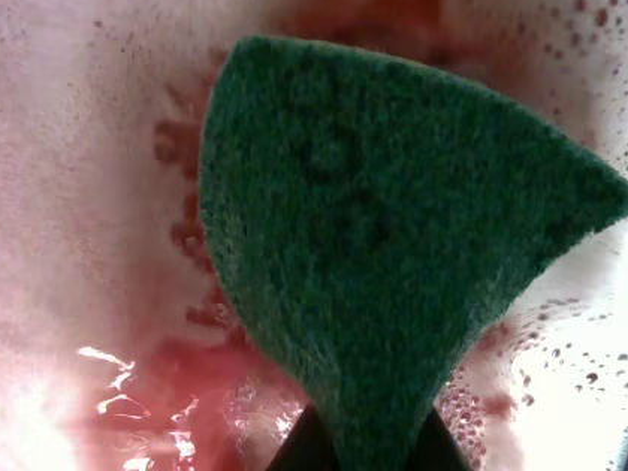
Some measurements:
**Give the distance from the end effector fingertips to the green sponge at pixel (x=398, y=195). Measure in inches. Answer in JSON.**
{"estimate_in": 2.0}

